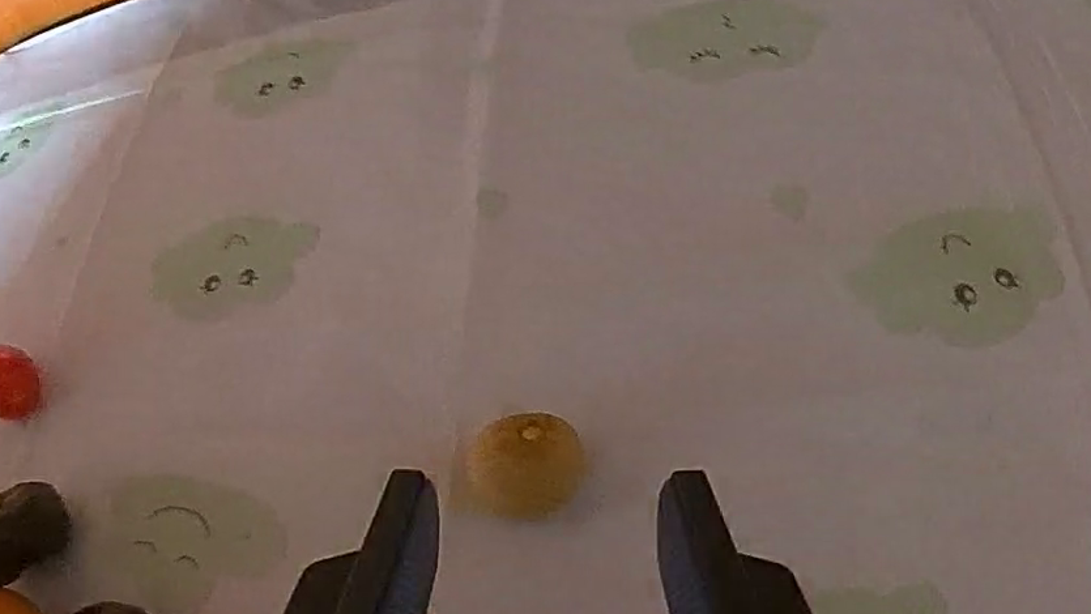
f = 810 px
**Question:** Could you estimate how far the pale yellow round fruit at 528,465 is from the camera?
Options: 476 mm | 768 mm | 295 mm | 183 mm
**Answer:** 183 mm

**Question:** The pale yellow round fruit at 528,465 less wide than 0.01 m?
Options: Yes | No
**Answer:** No

